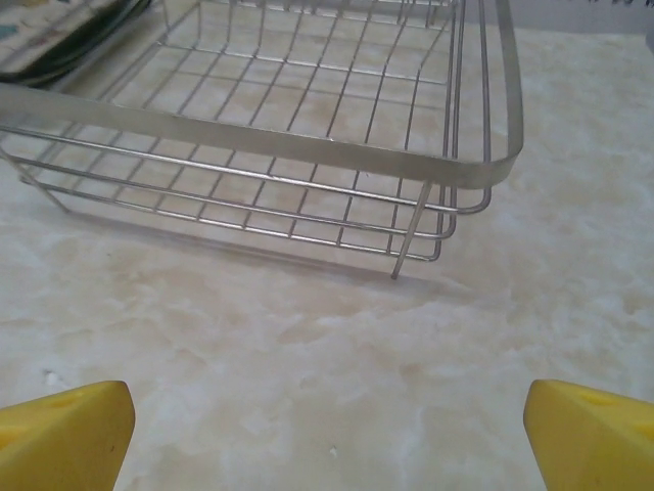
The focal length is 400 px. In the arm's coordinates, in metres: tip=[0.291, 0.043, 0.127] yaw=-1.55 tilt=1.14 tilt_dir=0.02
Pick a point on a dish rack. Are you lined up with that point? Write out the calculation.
Dish rack: at (351, 125)
Spot straight below the gripper: (326, 488)
Offset right in the image ≈ 0.023 m
Offset up in the image ≈ 0.277 m
Image right, in the arm's axes = (cos(yaw), sin(yaw)) = (cos(-1.55), sin(-1.55)) = (0.021, -1.000)
Image up, in the arm's axes = (-sin(yaw), cos(yaw)) = (1.000, 0.021)
Move = offset right × image right + offset up × image up = 0.023 × (0.021, -1.000) + 0.277 × (1.000, 0.021) = (0.277, -0.017) m
Target = tip + move = (0.291, 0.043) + (0.277, -0.017) = (0.568, 0.026) m
Distance to move = √(0.277² + (-0.017)²) = 0.278 m
Lined up (within 0.02 m)? 0.278 ≥ 0.02, so no
